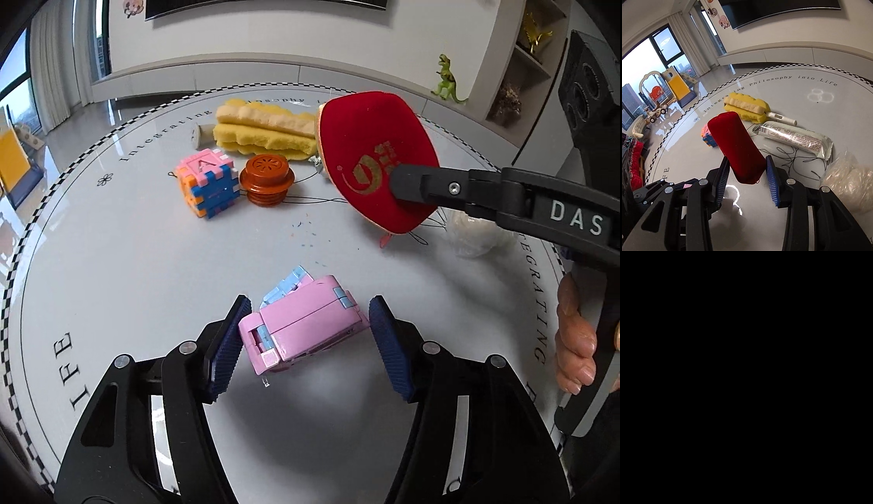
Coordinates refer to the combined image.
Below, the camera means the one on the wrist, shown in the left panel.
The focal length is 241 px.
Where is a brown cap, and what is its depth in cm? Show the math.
Location: (266, 180)
Edge pixels: (245, 192), (289, 167)
Size in pixels = sqrt((289 - 245)**2 + (192 - 167)**2) = 51 px
Physical size ~ 3.8 cm
Depth = focal length * physical size / size in pixels = 241 * 3.8 / 51 = 18.0 cm
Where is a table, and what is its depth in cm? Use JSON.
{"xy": [135, 252], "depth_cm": 14.5}
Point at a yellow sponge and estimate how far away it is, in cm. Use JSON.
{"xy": [264, 134], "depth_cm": 20.2}
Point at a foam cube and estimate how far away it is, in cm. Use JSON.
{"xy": [203, 185], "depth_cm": 15.5}
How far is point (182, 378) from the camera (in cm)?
5.4
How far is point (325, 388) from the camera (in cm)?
11.4
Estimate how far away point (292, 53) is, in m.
1.08
